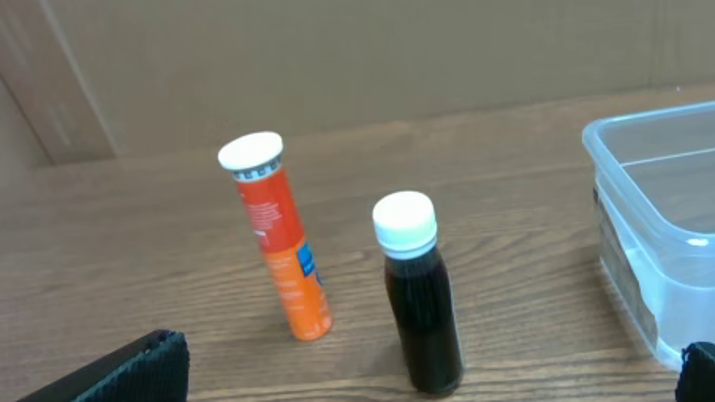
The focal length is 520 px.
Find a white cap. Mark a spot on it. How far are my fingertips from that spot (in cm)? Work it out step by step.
Where the fingertips would meet: at (427, 361), depth: about 9.5 cm
White cap: at (404, 211), depth: about 24.5 cm
Forward = object depth - fingertip depth = 24.5 - 9.5 = 15.0 cm
Right of the fingertips: about -1.3 cm
Down from the fingertips: about -1.8 cm
Total distance = sqrt(forward^2 + right^2 + down^2) = sqrt(15.0^2 + (-1.3)^2 + (-1.8)^2) = 15.2 cm
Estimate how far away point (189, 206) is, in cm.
51.2
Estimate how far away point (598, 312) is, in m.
0.322
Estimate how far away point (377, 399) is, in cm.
28.8
